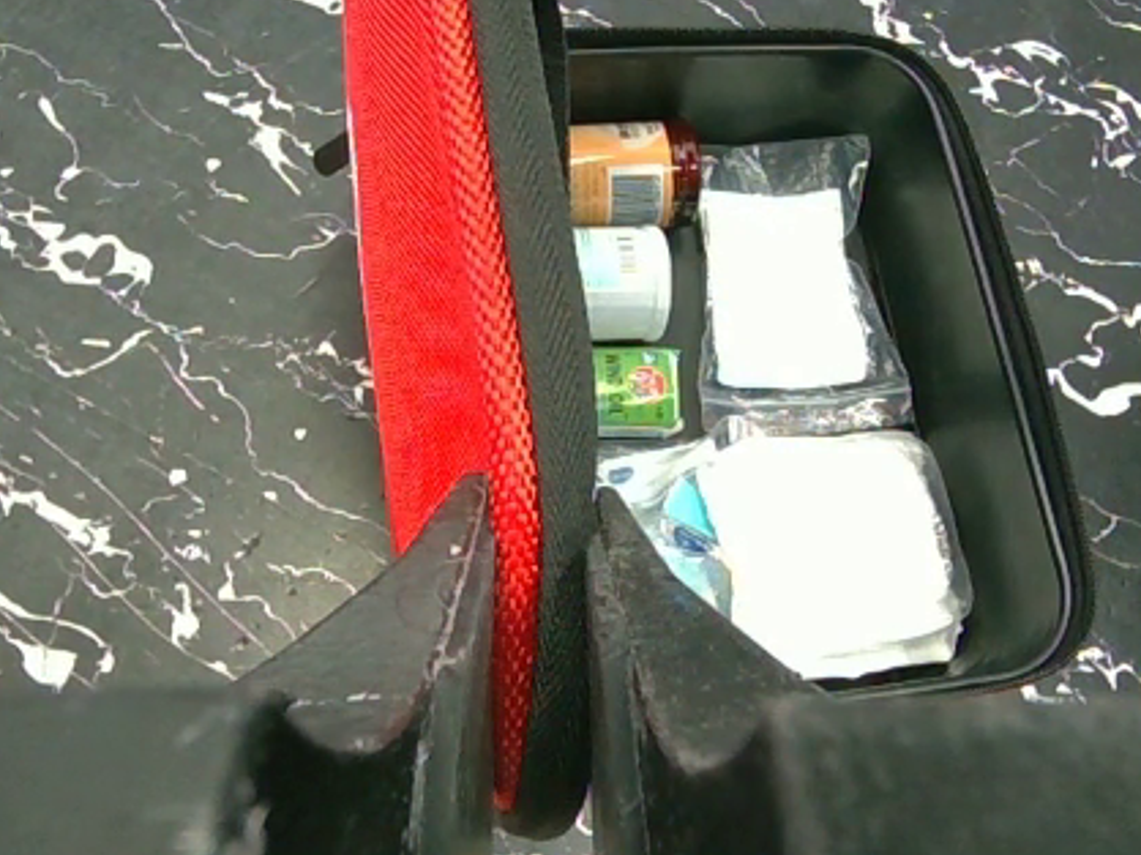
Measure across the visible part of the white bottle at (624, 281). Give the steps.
Actual span ≈ 4.3 cm
Edge pixels: (622, 231), (628, 340)
Span in pixels = √((628 − 622)² + (340 − 231)²) = 109 px
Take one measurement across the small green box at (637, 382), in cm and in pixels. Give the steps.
Actual span ≈ 3.4 cm
Edge pixels: (637, 348), (637, 435)
Span in pixels = 435 − 348 = 87 px
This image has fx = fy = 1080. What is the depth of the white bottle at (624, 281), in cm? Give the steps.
Distance = focal length × actual span / span in pixels = 1080 × 4.3 / 109 = 42.6 cm
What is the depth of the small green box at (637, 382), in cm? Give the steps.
Distance = focal length × actual span / span in pixels = 1080 × 3.4 / 87 = 42.2 cm
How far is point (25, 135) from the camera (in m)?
0.45
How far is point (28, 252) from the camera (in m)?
0.43
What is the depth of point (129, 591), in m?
0.39
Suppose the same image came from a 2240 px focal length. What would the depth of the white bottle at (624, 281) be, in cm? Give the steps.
Distance = focal length × actual span / span in pixels = 2240 × 4.3 / 109 = 88.4 cm
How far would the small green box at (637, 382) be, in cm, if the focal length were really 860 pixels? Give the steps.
Distance = focal length × actual span / span in pixels = 860 × 3.4 / 87 = 33.6 cm
